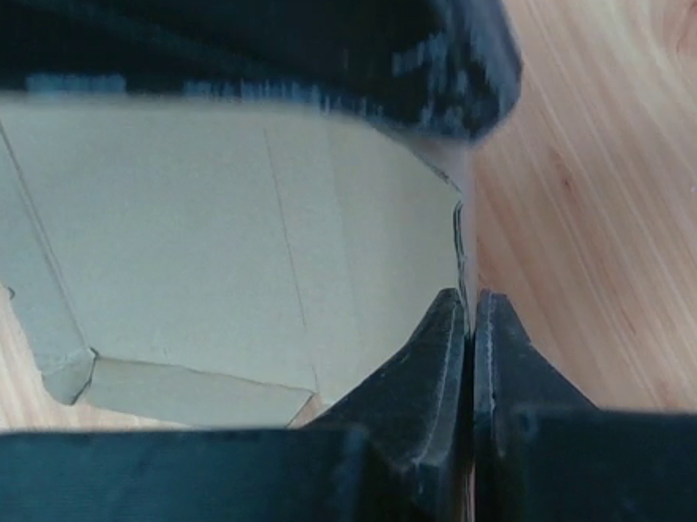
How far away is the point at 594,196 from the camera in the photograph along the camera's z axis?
34.0 centimetres

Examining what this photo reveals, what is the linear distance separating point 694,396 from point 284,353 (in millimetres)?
207

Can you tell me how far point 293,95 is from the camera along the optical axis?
3.13 inches

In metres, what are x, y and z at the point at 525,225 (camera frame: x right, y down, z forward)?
(0.093, -0.019, 0.348)

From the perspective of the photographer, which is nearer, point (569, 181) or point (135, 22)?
point (135, 22)

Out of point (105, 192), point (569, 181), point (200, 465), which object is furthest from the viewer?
point (569, 181)

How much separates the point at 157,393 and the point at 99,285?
0.206 ft

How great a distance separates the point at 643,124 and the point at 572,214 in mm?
61

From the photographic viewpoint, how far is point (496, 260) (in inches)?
13.81

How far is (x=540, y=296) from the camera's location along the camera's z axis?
1.131 feet

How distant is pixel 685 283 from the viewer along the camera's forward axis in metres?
0.33

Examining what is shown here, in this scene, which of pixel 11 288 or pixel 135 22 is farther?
pixel 11 288

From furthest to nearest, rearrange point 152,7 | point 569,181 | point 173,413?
point 173,413 > point 569,181 > point 152,7

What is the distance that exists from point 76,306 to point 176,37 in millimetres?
323

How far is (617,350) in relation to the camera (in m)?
0.34

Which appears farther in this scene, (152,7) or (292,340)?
(292,340)

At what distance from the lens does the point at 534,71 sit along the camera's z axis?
1.142 feet

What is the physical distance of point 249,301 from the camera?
0.32 meters

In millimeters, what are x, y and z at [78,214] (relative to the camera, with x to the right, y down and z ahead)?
(-120, -22, 332)

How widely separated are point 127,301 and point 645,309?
25.8cm

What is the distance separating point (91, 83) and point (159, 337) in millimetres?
298

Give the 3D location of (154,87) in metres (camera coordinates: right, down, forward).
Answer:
(-0.020, -0.019, 0.076)

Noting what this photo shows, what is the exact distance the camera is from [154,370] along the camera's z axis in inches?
14.67
